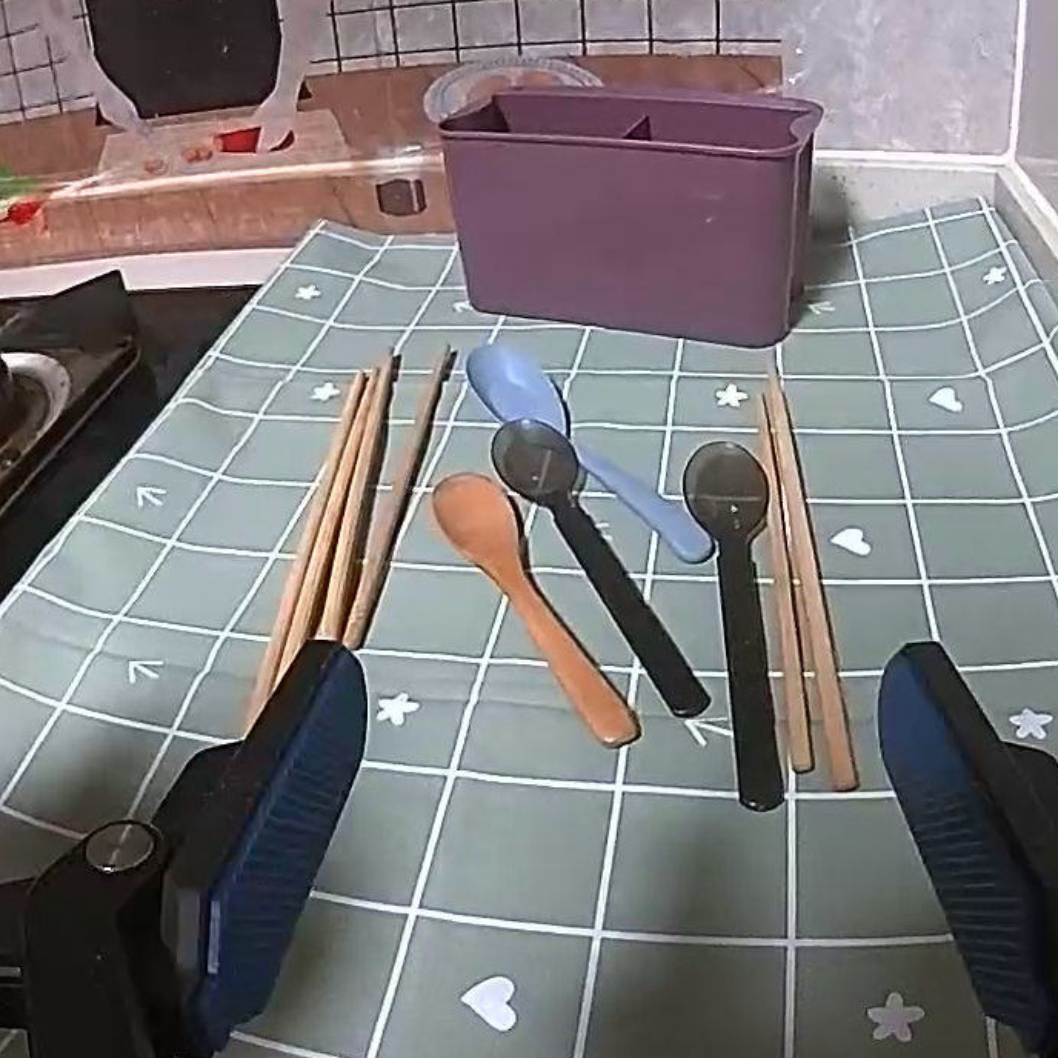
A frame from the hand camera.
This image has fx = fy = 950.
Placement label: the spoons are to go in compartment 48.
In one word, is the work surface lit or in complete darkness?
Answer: Lit
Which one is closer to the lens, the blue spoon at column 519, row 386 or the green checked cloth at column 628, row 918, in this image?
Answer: green checked cloth
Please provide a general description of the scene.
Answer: Several spoons and wooden chopsticks are laid out on a green cloth with a white grid pattern. A purple container with a divider stands behind them, near a tiled wall. The two jaws of a gripper extend into the foreground, and part of a stove is visible on the left.
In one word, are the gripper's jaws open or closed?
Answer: Open
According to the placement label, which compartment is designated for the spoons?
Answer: Compartment 48
